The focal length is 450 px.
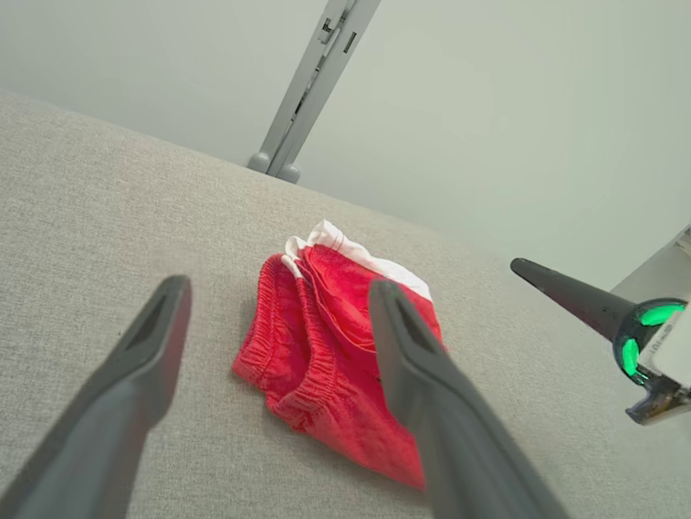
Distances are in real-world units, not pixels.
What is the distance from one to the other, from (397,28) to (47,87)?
0.60 metres

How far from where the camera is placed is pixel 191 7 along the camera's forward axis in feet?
2.19

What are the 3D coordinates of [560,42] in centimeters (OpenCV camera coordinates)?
(37.5, -38.4, 85.2)

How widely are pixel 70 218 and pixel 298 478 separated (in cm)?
23.4

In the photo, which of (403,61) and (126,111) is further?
(403,61)

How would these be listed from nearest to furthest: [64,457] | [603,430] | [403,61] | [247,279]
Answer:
[64,457] → [247,279] → [603,430] → [403,61]

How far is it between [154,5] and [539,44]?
25.98 inches

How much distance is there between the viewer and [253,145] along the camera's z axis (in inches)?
33.11

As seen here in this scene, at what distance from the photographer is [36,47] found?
64.0cm

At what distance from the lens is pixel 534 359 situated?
50.0 cm

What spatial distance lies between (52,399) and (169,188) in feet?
0.73

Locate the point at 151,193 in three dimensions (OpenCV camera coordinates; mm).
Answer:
(-166, -58, 363)

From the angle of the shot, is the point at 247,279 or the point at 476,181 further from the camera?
the point at 476,181

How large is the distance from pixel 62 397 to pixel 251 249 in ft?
0.65

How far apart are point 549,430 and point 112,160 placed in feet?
1.51

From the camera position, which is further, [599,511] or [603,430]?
[603,430]

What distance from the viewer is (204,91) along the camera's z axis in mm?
753

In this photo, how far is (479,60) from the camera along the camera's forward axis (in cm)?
84.0

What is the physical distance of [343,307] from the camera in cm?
27.2

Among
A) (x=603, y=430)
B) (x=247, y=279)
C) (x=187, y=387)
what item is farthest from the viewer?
(x=603, y=430)

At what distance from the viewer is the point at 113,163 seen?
37.0cm

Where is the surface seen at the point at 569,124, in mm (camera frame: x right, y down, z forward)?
(441, -269, 968)

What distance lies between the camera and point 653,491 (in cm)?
45.2
